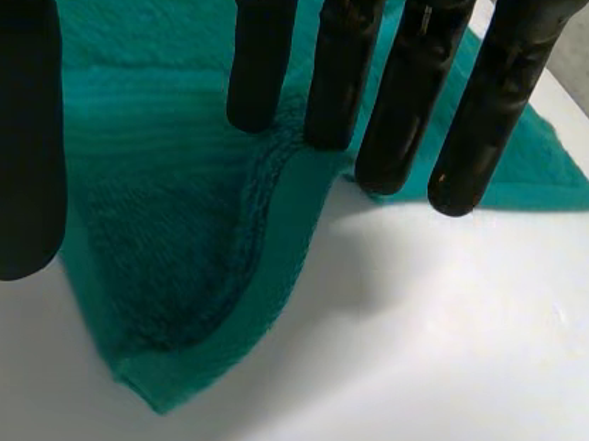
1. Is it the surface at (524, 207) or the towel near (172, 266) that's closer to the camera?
towel near (172, 266)
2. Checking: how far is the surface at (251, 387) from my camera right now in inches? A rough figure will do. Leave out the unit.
5
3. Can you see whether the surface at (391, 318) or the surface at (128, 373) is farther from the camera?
surface at (391, 318)
